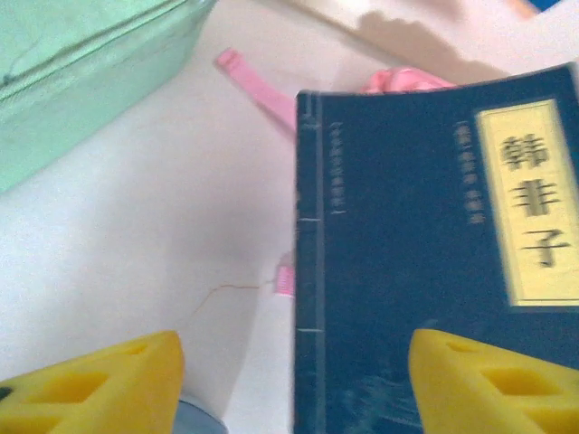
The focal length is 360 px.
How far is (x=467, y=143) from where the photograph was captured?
0.160 m

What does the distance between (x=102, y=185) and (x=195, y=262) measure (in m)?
0.087

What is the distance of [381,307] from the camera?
5.83 inches

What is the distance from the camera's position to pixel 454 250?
0.148 metres

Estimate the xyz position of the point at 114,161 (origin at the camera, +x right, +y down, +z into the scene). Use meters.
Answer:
(-0.130, -0.041, 0.263)

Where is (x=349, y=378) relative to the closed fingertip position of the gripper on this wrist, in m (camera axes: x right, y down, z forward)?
(0.023, 0.031, 0.050)

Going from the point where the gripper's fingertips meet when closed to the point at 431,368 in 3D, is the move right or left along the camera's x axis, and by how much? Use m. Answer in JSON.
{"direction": "right", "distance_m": 0.031}

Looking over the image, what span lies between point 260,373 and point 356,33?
0.421 meters

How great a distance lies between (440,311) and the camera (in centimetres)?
14.3

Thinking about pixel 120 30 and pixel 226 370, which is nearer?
pixel 120 30

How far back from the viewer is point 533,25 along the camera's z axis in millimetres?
451

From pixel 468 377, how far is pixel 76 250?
9.72 inches

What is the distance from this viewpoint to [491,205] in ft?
0.493

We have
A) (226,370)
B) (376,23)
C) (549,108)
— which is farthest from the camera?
(376,23)

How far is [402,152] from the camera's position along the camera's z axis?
0.166 meters

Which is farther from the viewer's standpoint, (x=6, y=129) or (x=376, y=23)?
(x=376, y=23)

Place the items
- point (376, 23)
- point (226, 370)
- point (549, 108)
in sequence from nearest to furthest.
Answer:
1. point (549, 108)
2. point (226, 370)
3. point (376, 23)

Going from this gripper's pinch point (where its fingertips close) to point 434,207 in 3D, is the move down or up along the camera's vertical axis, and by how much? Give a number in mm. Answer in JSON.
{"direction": "up", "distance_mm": 39}

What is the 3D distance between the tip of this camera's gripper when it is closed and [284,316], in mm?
217

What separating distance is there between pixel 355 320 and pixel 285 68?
0.299m

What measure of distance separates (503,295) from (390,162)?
7.3 cm

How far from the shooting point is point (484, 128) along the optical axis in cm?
16.0

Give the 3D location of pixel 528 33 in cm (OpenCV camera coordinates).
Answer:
(31.5, -24.1, 46.4)

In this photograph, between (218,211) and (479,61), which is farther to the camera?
(479,61)

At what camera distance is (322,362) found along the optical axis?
0.483 ft

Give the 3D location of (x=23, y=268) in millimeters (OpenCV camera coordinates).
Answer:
(-167, 32, 221)

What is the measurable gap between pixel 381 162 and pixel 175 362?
4.84 inches
